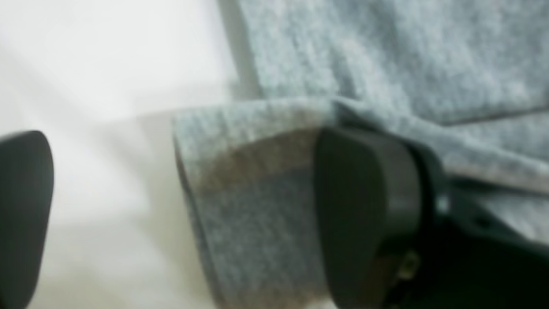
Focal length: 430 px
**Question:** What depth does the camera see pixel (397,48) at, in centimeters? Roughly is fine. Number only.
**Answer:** 14

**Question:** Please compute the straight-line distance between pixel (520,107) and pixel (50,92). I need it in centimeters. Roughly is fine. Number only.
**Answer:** 16

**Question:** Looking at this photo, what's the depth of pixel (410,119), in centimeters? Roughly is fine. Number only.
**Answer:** 14

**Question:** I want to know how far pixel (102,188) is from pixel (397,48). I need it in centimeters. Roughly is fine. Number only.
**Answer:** 11

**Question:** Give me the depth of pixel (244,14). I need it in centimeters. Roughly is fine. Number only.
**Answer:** 14

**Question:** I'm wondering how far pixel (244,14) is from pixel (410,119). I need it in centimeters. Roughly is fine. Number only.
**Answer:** 6

